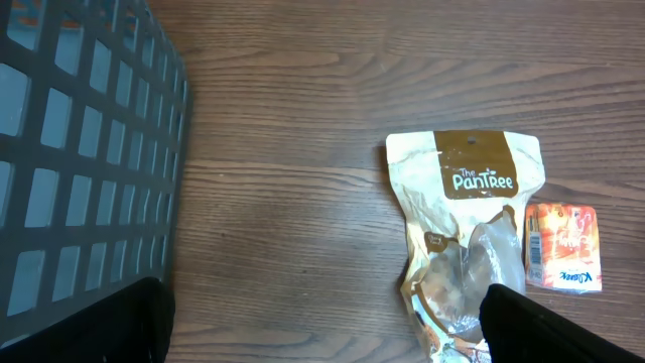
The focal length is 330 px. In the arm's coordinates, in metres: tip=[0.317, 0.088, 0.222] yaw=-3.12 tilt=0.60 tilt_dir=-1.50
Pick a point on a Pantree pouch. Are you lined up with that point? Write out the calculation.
Pantree pouch: at (467, 174)
Spot straight below the gripper: (329, 250)
Gap right in the image ≈ 0.118 m
Gap up in the image ≈ 0.068 m
Image right, in the arm's axes = (cos(yaw), sin(yaw)) = (cos(-3.12), sin(-3.12)) = (-1.000, -0.022)
Image up, in the arm's axes = (-sin(yaw), cos(yaw)) = (0.022, -1.000)
Move = gap right * image right + gap up * image up = 0.118 * (-1.000, -0.022) + 0.068 * (0.022, -1.000) = (-0.117, -0.071) m
Target = tip + move = (0.317, 0.088) + (-0.117, -0.071) = (0.200, 0.017) m
Distance to move = sqrt((-0.117)^2 + (-0.071)^2) = 0.137 m
Lined up (within 0.02 m)? 0.137 >= 0.02, so no
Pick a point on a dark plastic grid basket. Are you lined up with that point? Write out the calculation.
Dark plastic grid basket: at (97, 100)
Spot straight below the gripper: (329, 250)
Gap right in the image ≈ -0.126 m
Gap up in the image ≈ 0.088 m
Image right, in the arm's axes = (cos(yaw), sin(yaw)) = (cos(-3.12), sin(-3.12)) = (-1.000, -0.022)
Image up, in the arm's axes = (-sin(yaw), cos(yaw)) = (0.022, -1.000)
Move = gap right * image right + gap up * image up = -0.126 * (-1.000, -0.022) + 0.088 * (0.022, -1.000) = (0.128, -0.085) m
Target = tip + move = (0.317, 0.088) + (0.128, -0.085) = (0.445, 0.003) m
Distance to move = sqrt(0.128^2 + (-0.085)^2) = 0.154 m
Lined up (within 0.02 m)? 0.154 >= 0.02, so no
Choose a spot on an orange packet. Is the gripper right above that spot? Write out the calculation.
Orange packet: at (560, 238)
Spot straight below the gripper: (329, 250)
Gap right in the image ≈ 0.207 m
Gap up in the image ≈ 0.016 m
Image right, in the arm's axes = (cos(yaw), sin(yaw)) = (cos(-3.12), sin(-3.12)) = (-1.000, -0.022)
Image up, in the arm's axes = (-sin(yaw), cos(yaw)) = (0.022, -1.000)
Move = gap right * image right + gap up * image up = 0.207 * (-1.000, -0.022) + 0.016 * (0.022, -1.000) = (-0.207, -0.021) m
Target = tip + move = (0.317, 0.088) + (-0.207, -0.021) = (0.110, 0.067) m
Distance to move = sqrt((-0.207)^2 + (-0.021)^2) = 0.208 m
Lined up (within 0.02 m)? 0.208 >= 0.02, so no
